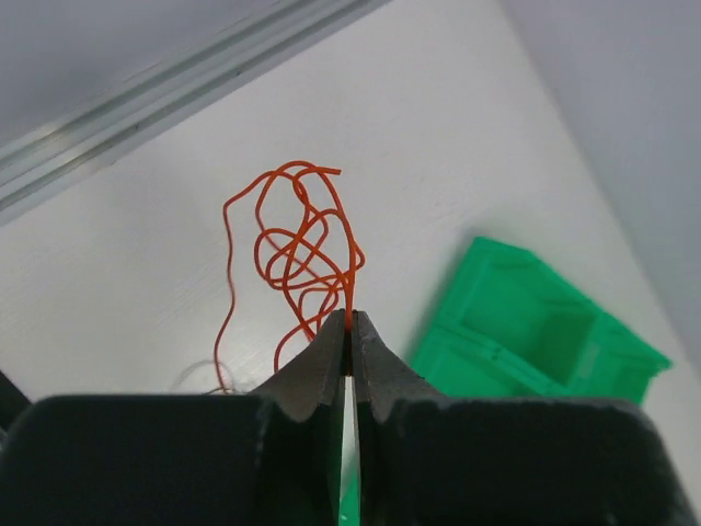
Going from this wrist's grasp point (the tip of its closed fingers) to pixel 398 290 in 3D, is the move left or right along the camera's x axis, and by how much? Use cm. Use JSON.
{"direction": "right", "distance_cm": 5.5}

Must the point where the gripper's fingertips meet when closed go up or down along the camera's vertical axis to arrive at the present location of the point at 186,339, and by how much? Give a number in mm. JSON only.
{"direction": "down", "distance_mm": 52}

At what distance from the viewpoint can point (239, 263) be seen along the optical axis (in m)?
0.446

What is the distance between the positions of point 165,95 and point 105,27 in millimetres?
90

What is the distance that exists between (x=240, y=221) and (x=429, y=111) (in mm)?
271

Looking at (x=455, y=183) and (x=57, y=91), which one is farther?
(x=455, y=183)

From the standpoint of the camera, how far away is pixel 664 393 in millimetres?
663

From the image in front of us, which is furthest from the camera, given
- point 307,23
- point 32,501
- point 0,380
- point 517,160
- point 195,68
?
point 517,160

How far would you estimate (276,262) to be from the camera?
0.460 meters

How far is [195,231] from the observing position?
17.04 inches

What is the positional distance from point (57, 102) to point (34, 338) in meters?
0.215

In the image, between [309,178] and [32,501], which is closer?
[32,501]

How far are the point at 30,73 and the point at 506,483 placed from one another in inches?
17.40

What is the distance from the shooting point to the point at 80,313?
0.396m

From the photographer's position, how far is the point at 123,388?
1.331ft

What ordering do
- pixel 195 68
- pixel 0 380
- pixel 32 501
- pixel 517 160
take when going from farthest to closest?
pixel 517 160, pixel 195 68, pixel 0 380, pixel 32 501

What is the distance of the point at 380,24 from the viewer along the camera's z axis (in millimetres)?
511

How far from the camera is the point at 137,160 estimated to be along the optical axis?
0.417m

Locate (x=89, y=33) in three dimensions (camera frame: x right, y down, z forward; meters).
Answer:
(-0.210, -0.188, 0.339)

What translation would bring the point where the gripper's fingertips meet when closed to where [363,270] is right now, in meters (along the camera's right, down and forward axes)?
(0.013, -0.017, 0.343)

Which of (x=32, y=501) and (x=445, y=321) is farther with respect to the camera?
(x=445, y=321)

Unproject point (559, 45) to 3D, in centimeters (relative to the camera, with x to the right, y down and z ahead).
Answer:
(26.1, -28.4, 53.9)

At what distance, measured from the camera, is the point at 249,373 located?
446 millimetres

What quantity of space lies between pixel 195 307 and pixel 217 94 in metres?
0.222

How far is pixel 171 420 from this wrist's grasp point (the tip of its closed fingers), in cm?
11.8

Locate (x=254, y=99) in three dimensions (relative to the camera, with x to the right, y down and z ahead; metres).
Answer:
(-0.105, -0.182, 0.458)

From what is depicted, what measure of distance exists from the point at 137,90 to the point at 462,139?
0.375 metres
